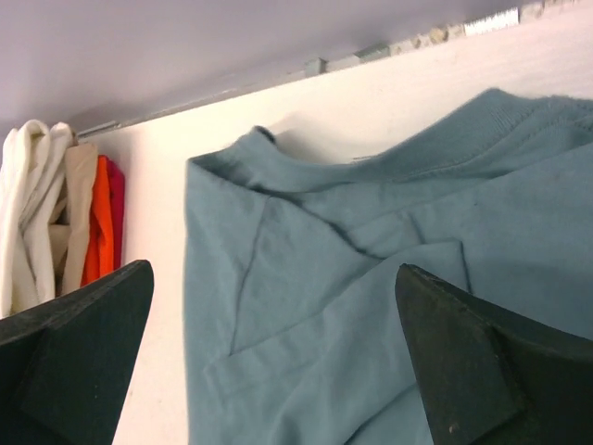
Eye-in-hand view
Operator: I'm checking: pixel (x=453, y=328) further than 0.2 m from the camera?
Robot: No.
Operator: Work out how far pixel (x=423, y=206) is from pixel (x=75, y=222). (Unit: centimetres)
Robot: 35.6 cm.
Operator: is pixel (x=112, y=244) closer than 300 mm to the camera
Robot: No.
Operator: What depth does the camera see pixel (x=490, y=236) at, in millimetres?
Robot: 177 mm.
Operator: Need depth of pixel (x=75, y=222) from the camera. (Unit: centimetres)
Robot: 40.5 cm.
